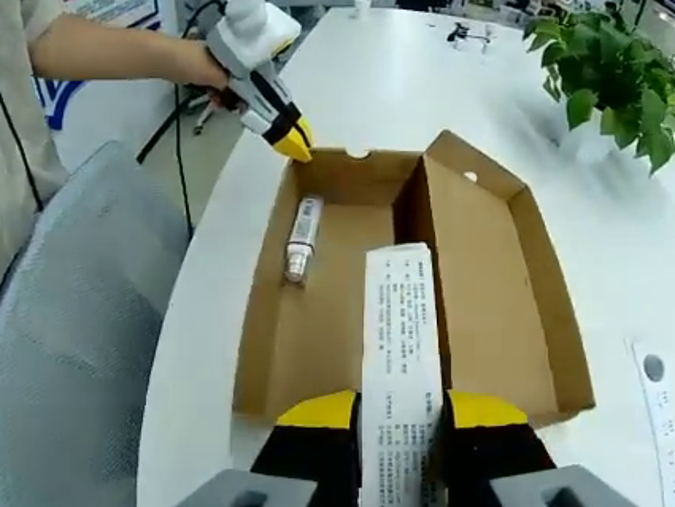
I'm checking: the open brown shoe box seen at 321,332 further than 20 centimetres from the camera? True or false?
True
is the potted plant seen at 615,70 nearer to camera compared to the socket strip seen at 658,404
True or false?
False
Is distance camera to the surface at 431,115 smaller than 30 centimetres? True or false?
False
the surface at 293,105 vs the surface at 477,272, which is further away
Reply in plain English.
Of the surface at 293,105 and the surface at 477,272, the camera is farther from the surface at 293,105.
Compared with the surface at 270,353, is the surface at 491,143 farther from the camera? True or false?
True
The surface at 617,73 is less than 20 centimetres from camera, true? True or false?
False
